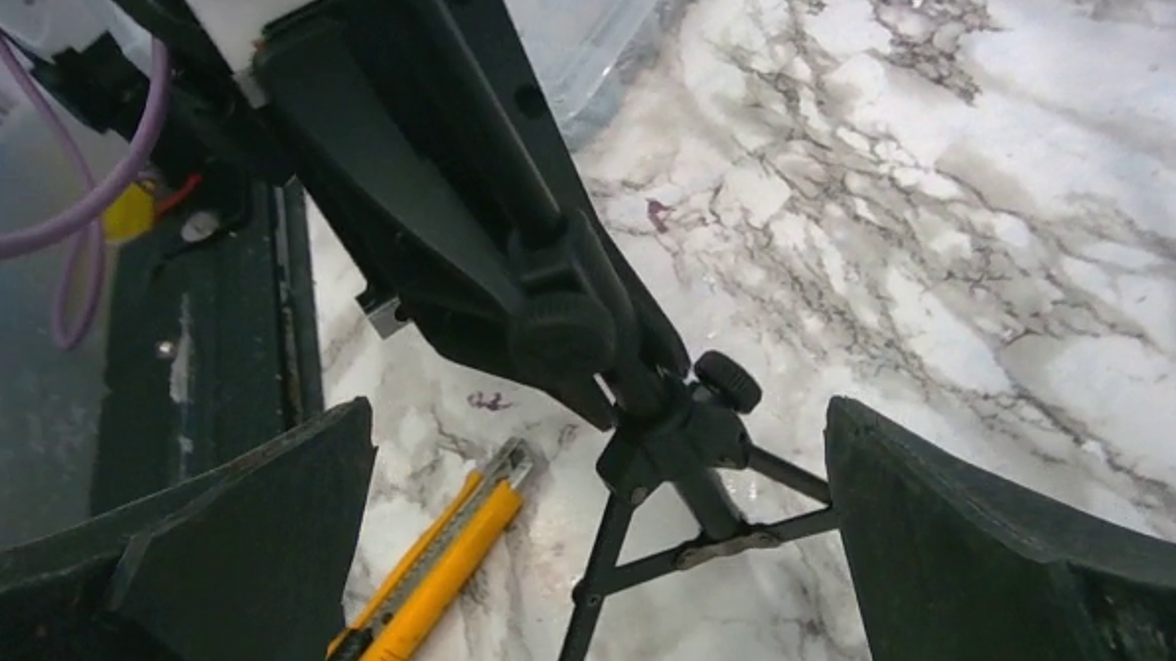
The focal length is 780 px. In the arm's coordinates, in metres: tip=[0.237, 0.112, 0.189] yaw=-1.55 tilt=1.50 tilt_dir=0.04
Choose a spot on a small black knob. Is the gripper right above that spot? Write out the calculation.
Small black knob: pixel (719, 371)
Spot straight below the gripper: (754, 638)
Gap right in the picture ≈ 0.015 m (measured parallel to the ground, though from here the point appears left of the landing spot)
Gap up in the picture ≈ 0.046 m
Picture right, in the arm's axes = (cos(yaw), sin(yaw)) = (cos(-1.55), sin(-1.55)) = (0.021, -1.000)
Picture up, in the arm's axes = (-sin(yaw), cos(yaw)) = (1.000, 0.021)
Move = gap right · picture right + gap up · picture up = 0.015 · (0.021, -1.000) + 0.046 · (1.000, 0.021) = (0.046, -0.014) m
New position = tip + move = (0.237, 0.112) + (0.046, -0.014) = (0.283, 0.098) m
Length of the move = √(0.046² + (-0.014)²) = 0.048 m
Lined up (within 0.02 m)? 0.048 ≥ 0.02, so no
